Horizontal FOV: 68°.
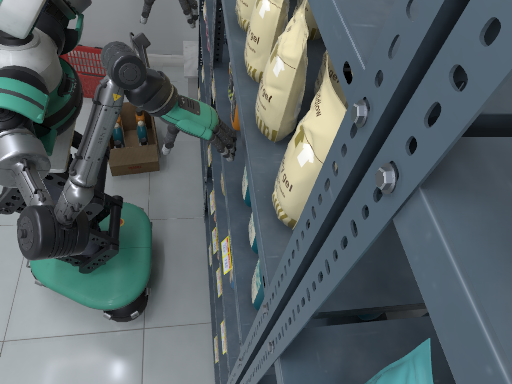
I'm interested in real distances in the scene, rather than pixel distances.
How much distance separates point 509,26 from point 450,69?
0.029 metres

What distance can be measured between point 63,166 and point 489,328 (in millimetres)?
1104

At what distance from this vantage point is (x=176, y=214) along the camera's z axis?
2183 mm

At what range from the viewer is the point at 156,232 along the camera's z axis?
2.099 m

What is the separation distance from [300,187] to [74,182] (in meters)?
0.355

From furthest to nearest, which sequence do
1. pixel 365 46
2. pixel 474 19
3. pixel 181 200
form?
pixel 181 200 → pixel 365 46 → pixel 474 19

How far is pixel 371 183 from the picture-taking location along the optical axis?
0.223m

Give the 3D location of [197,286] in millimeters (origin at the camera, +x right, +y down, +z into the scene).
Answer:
(-302, 488, 1953)

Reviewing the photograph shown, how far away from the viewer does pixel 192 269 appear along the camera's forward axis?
2003 millimetres

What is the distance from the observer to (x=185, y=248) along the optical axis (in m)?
2.067

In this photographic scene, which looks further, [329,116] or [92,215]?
[92,215]

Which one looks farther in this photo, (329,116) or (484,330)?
(329,116)

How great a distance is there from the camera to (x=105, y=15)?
256.1 cm

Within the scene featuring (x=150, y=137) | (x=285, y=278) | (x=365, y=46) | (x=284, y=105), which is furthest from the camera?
(x=150, y=137)

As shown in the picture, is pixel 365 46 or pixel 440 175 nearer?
pixel 440 175

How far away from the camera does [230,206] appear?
998 millimetres

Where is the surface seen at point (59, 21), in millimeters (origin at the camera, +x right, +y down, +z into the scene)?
(-540, -469, 1040)

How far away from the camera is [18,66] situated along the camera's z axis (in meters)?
0.841

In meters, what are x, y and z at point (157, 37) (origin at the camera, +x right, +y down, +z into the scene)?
(-0.713, -1.119, 2.740)

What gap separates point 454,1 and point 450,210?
0.090m

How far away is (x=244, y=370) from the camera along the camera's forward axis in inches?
30.97

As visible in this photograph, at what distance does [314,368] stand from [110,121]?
44.5 centimetres

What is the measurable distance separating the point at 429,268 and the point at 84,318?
1.925m
